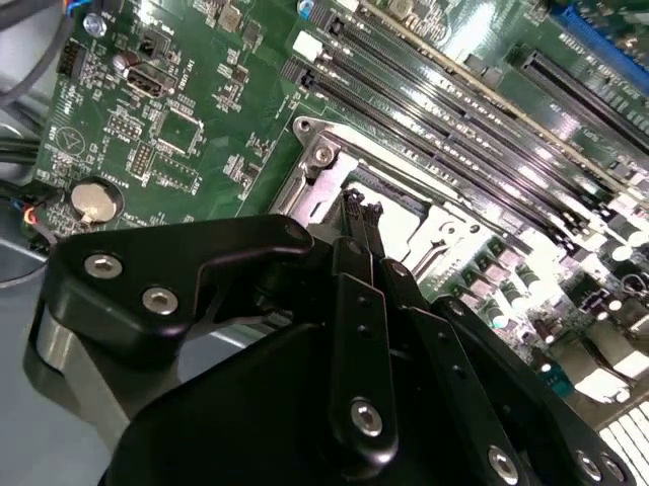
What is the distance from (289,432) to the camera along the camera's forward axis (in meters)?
0.065

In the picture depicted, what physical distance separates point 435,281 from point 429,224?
38 mm

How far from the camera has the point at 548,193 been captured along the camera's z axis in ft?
0.588

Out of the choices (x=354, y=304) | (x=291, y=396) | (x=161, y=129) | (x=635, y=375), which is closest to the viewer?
(x=291, y=396)

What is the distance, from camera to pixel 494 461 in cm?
6.5

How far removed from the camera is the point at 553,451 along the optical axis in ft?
0.264

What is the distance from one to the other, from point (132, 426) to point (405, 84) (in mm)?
147

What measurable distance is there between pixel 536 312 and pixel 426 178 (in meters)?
0.105

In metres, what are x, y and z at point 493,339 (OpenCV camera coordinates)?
(0.048, 0.028, 0.112)

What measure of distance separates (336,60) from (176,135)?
7.4 cm

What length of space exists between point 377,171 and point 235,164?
0.063 meters

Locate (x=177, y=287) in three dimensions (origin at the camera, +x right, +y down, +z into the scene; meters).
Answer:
(-0.028, 0.009, 0.077)

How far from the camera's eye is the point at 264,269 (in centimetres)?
10.7

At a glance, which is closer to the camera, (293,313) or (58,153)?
(293,313)

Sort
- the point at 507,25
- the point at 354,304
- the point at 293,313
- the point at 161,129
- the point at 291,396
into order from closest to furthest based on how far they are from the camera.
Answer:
1. the point at 291,396
2. the point at 354,304
3. the point at 293,313
4. the point at 507,25
5. the point at 161,129

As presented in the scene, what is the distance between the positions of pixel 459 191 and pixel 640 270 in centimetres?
10.2

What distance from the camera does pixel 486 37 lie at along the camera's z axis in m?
0.153

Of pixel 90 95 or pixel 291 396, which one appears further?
pixel 90 95

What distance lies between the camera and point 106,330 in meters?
0.068

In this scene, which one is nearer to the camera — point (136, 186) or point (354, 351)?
point (354, 351)

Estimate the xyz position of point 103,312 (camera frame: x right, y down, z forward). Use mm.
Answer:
(-37, 12, 67)

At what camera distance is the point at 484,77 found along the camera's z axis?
158 mm

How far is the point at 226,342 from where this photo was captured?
221mm
